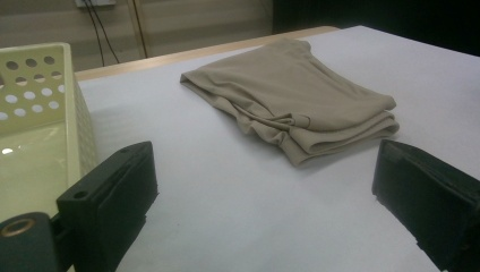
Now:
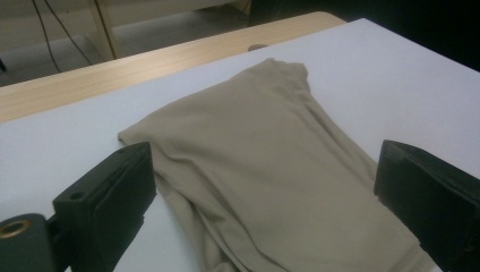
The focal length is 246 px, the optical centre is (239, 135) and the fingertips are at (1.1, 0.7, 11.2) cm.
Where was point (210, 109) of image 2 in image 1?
[241, 62]
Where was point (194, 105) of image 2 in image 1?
[229, 61]
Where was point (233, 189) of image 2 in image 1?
[258, 94]
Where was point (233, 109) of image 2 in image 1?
[257, 62]
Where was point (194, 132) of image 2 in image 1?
[231, 70]
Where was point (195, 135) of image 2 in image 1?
[232, 72]
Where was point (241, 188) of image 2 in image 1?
[263, 94]
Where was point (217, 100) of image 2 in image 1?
[246, 58]
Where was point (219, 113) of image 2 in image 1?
[247, 64]
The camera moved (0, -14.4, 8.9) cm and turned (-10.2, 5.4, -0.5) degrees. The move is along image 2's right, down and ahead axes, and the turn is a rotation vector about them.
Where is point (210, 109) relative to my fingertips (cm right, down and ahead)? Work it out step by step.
Match in image 1: (241, 62)
Lens distortion: small
Corrected for the turn = (241, 62) rotated by (10.2, -5.4, 0.5) degrees = (218, 11)
Shift in y = 11 - 109 = -98 px
Pixels from centre = 11 - 135 = -124 px
Depth = (focal length × move down - pixels from centre × move ahead) / shift = (246 × (-14.4) - (-124) × 8.9) / (-98) = (-3542.4 - (-1103.6)) / (-98) = -2438.8 / (-98) = 24.9 cm
Right of the camera = (x - centre x) × depth / focal length = (210 - 239) × 24.9 / 246 = -2.9 cm
Down from the camera = (y - centre y) × depth / focal length = (109 - 135) × 24.9 / 246 = -2.6 cm
Offset = (right, down, depth) - fingertips = (-2.9, -2.6, 24.9) - (1.1, 0.7, 11.2) = (-4.0, -3.3, 13.7) cm
If I closed now, would that point be between the fingertips? no
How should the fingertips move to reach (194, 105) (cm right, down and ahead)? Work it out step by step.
Match in image 1: (229, 61)
Lens distortion: small
Corrected for the turn = (229, 61) rotated by (10.2, -5.4, 0.5) degrees = (205, 9)
Shift in y = 9 - 105 = -96 px
Pixels from centre = 9 - 135 = -126 px
Depth = (focal length × move down - pixels from centre × move ahead) / shift = (246 × (-14.4) - (-126) × 8.9) / (-96) = (-3542.4 - (-1121.4)) / (-96) = -2421 / (-96) = 25.2 cm
Right of the camera = (x - centre x) × depth / focal length = (194 - 239) × 25.2 / 246 = -4.6 cm
Down from the camera = (y - centre y) × depth / focal length = (105 - 135) × 25.2 / 246 = -3.1 cm
Offset = (right, down, depth) - fingertips = (-4.6, -3.1, 25.2) - (1.1, 0.7, 11.2) = (-5.7, -3.8, 14.0) cm
If I closed now, would that point be between the fingertips? no
